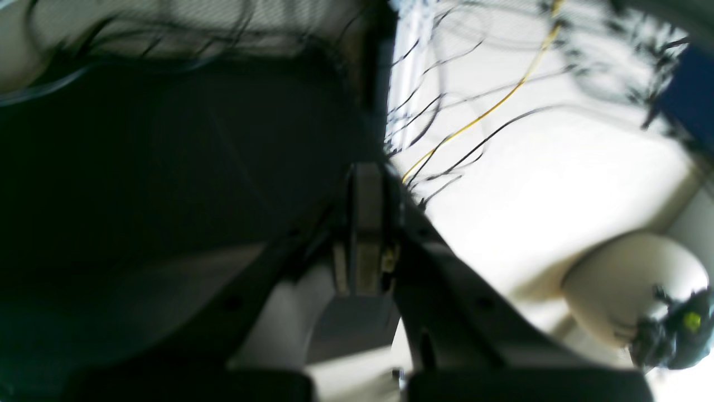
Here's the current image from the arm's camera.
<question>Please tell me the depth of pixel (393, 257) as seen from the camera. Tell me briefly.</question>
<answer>Maybe 9.5cm.</answer>
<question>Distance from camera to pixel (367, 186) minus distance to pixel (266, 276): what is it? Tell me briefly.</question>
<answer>The gap is 2.9cm.</answer>
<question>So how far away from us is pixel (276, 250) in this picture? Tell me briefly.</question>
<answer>Its depth is about 7.9cm.</answer>
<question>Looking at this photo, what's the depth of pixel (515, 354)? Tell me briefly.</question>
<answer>Somewhere near 5.1cm.</answer>
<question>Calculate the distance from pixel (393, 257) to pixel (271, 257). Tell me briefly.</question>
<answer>About 3.8cm.</answer>
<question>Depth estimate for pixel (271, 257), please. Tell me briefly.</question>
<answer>The camera is 7.6cm from pixel (271, 257).</answer>
